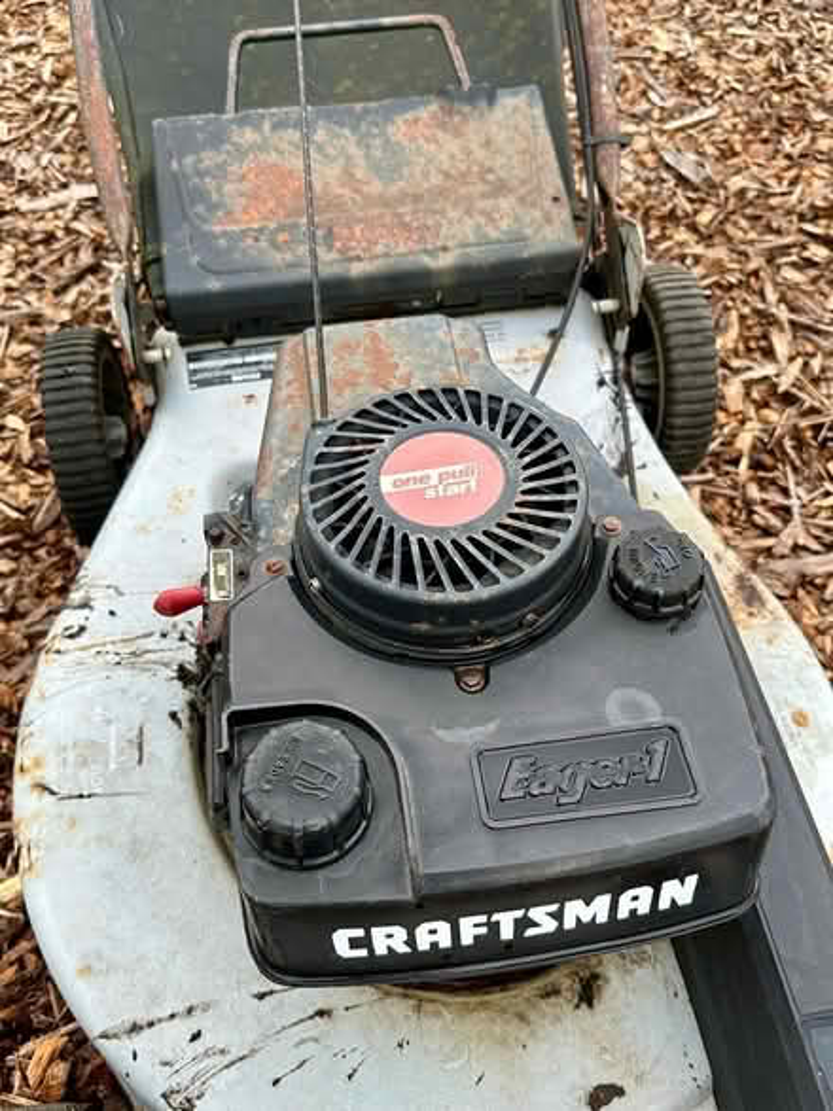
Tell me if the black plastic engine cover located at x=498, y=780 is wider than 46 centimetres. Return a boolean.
false
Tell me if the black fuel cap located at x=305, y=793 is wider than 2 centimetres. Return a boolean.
true
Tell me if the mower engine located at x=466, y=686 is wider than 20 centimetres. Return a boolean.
true
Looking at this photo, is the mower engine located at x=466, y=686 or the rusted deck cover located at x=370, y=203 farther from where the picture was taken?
the rusted deck cover
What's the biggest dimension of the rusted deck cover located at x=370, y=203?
about 30.8 centimetres
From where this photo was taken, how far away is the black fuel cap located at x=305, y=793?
about 84.0 centimetres
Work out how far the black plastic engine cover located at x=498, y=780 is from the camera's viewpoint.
about 87.2 centimetres
